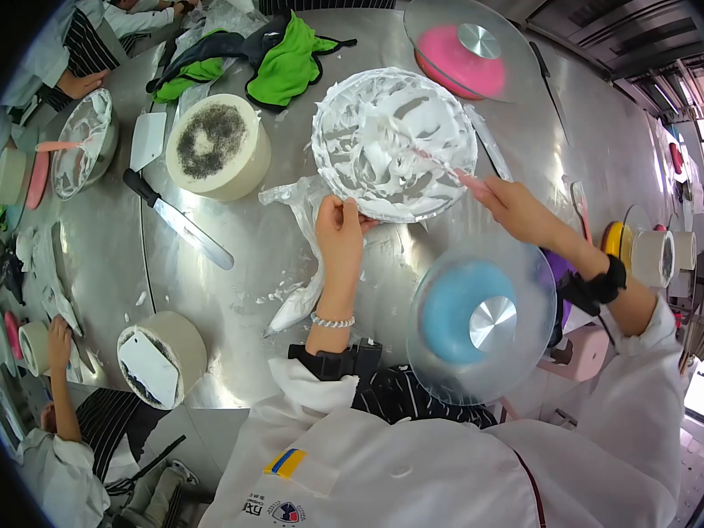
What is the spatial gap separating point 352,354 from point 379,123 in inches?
12.24

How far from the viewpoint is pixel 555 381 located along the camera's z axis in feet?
4.589

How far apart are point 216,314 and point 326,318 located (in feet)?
0.811

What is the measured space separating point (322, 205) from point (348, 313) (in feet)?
0.440

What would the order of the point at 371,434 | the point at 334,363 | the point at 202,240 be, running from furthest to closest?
the point at 202,240, the point at 334,363, the point at 371,434

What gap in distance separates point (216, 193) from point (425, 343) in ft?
1.349

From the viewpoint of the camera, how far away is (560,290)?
26.0cm

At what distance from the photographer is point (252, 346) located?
0.429 m

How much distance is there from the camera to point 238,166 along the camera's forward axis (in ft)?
1.023

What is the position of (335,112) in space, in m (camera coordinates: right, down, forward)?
(-0.027, -0.219, 0.347)

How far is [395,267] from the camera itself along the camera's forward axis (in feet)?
1.425

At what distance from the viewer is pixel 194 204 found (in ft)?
1.326

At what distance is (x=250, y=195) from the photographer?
1.339 feet

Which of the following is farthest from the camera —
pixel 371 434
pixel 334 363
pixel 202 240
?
pixel 202 240

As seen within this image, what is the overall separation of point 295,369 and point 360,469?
14.4cm

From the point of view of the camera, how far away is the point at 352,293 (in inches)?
11.85

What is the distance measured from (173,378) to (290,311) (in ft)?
0.728

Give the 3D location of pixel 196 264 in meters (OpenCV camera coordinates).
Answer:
(-0.270, 0.000, 0.412)

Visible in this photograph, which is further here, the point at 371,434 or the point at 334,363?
the point at 334,363

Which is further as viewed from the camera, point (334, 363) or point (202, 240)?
point (202, 240)

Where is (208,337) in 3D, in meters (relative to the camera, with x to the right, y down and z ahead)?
(-0.259, 0.128, 0.423)

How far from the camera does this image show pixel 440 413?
34.9cm
